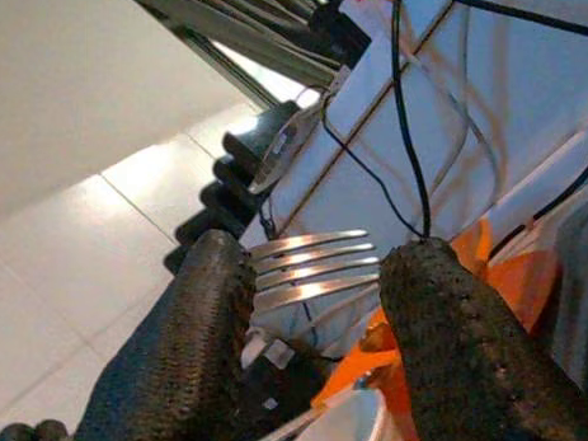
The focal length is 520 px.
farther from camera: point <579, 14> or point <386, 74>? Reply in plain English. Comparing how far point <579, 14> and point <386, 74> are from the camera, the farther is point <386, 74>.
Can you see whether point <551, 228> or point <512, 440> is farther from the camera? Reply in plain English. As for point <551, 228> and point <512, 440>, the farther away is point <551, 228>.
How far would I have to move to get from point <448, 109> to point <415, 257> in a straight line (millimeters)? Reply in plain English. The estimated distance from point <415, 257> to point <448, 109> is 407 millimetres.
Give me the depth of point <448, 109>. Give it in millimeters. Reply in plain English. Point <448, 109> lies at roughly 471 millimetres from the camera.
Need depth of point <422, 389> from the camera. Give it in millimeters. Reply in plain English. From where the picture was taken, point <422, 389> is about 80 millimetres away.
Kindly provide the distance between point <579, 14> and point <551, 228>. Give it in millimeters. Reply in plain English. The direct distance between point <579, 14> and point <551, 228> works out to 173 millimetres.
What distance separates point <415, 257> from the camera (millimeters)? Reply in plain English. Measured from the camera, point <415, 257> is 97 millimetres away.
